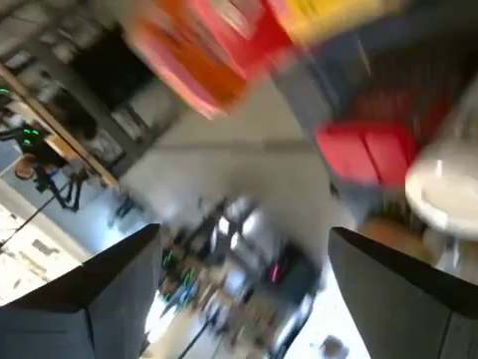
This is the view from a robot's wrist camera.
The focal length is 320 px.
Along the tool axis, the white cap near (458,199) sits beyond the tool tip by 1.4 in.
For the fingers to line up with the white cap near (458,199), the hand should shift 3.9 in right.
